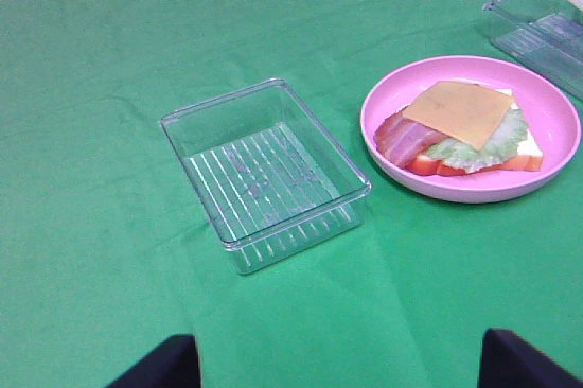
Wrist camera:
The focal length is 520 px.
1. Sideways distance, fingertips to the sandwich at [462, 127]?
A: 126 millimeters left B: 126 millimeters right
B: 126 millimeters right
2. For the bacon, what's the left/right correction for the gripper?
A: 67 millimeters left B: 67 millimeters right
B: 67 millimeters right
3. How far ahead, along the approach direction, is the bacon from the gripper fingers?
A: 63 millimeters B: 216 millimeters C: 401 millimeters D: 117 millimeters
C: 401 millimeters
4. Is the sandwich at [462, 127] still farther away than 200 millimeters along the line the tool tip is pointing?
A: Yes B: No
A: Yes
